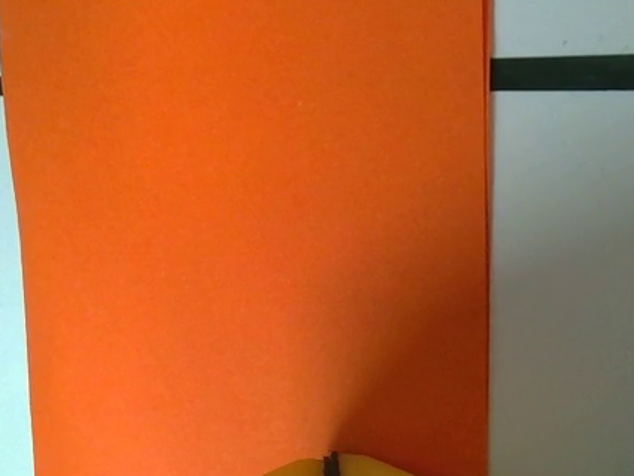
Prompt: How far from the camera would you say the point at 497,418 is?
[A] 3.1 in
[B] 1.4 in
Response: [A] 3.1 in

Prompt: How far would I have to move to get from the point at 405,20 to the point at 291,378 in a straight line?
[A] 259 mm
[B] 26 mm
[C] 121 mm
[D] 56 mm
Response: [D] 56 mm

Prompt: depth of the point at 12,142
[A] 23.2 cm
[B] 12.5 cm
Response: [B] 12.5 cm

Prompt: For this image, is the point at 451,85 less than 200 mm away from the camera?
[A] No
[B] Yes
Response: [B] Yes

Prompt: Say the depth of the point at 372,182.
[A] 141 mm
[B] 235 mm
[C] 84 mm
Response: [C] 84 mm

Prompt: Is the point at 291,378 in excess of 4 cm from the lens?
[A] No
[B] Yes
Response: [B] Yes

